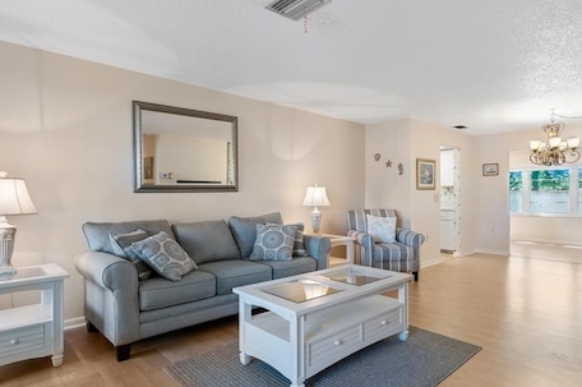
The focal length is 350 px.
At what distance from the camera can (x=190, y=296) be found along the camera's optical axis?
9.21ft

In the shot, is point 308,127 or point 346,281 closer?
point 346,281

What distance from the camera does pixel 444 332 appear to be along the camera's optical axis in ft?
9.19

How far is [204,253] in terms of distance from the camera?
11.4 ft

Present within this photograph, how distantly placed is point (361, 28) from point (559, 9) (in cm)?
125

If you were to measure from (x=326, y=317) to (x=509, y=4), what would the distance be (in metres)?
2.34

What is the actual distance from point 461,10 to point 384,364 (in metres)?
2.37

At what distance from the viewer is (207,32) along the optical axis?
2654 millimetres

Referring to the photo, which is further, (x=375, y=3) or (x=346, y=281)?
(x=346, y=281)

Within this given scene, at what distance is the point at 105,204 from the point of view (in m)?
3.36

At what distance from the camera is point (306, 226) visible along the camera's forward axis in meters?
4.98

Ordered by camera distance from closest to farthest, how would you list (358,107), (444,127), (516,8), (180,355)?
(516,8), (180,355), (358,107), (444,127)

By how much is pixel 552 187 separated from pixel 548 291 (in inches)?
209

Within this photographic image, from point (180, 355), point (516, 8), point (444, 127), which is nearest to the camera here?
point (516, 8)

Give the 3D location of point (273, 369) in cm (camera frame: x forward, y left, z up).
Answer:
(234, 10, -117)

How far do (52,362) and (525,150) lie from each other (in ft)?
23.4

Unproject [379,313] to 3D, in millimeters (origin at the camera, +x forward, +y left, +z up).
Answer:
(2505, -655, -874)

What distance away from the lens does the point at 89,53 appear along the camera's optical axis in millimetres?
3098

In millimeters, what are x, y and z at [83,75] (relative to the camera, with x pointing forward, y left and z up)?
(3255, 1776, 1017)

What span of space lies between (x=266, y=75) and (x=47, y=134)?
1.92 metres

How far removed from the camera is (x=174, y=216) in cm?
377

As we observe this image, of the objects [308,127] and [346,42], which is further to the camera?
[308,127]

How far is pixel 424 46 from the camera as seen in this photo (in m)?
2.73
